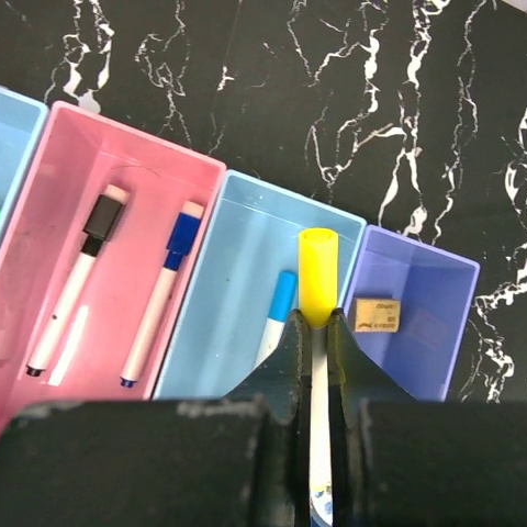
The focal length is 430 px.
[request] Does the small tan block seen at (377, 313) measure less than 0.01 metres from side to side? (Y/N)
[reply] N
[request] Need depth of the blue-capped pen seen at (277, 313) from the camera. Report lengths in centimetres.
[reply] 26.7 centimetres
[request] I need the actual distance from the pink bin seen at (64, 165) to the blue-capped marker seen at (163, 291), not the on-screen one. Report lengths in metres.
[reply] 0.082 metres
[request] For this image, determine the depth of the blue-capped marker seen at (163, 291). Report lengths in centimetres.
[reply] 24.6 centimetres
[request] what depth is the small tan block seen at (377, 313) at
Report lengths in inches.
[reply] 11.2 inches
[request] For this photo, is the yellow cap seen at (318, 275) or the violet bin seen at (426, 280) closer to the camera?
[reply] The yellow cap
